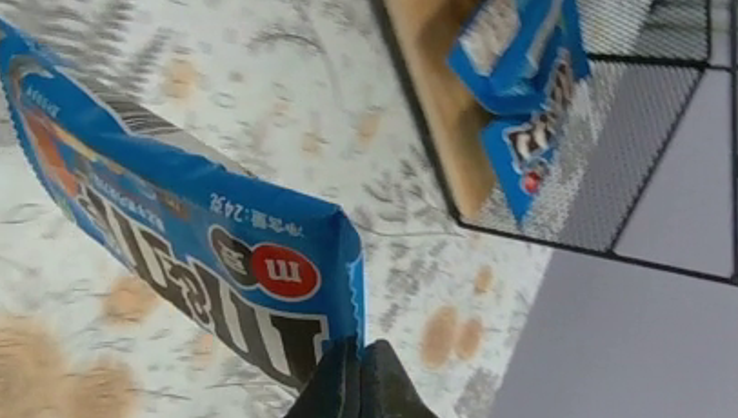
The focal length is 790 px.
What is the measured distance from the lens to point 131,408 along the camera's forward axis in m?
0.294

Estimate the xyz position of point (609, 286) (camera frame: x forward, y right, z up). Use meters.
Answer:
(0.630, 0.194, -0.063)

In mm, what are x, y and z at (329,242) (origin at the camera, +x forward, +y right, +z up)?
(126, -6, -6)

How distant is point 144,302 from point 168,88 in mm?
79

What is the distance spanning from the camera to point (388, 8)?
1.178ft

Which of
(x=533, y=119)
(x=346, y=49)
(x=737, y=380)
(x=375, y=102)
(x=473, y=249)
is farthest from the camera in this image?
(x=737, y=380)

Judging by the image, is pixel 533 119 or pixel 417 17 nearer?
pixel 417 17

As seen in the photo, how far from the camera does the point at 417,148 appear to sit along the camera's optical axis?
0.417 metres

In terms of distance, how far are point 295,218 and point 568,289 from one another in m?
0.533

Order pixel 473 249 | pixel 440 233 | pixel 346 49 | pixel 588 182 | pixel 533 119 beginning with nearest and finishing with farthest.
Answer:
pixel 346 49 → pixel 533 119 → pixel 440 233 → pixel 473 249 → pixel 588 182

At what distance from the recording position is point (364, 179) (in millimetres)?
385

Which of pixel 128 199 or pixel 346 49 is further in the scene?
pixel 346 49

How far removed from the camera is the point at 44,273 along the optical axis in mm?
255

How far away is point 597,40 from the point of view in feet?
1.889

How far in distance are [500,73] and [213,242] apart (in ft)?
0.878

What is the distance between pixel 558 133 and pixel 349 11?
152mm

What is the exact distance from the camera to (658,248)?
24.66 inches

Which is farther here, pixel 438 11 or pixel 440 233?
pixel 440 233

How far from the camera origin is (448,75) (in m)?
0.397

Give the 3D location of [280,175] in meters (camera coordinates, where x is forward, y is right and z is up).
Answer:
(0.336, -0.037, 0.014)

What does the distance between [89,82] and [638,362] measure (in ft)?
1.567

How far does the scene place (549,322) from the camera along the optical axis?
61.0 cm
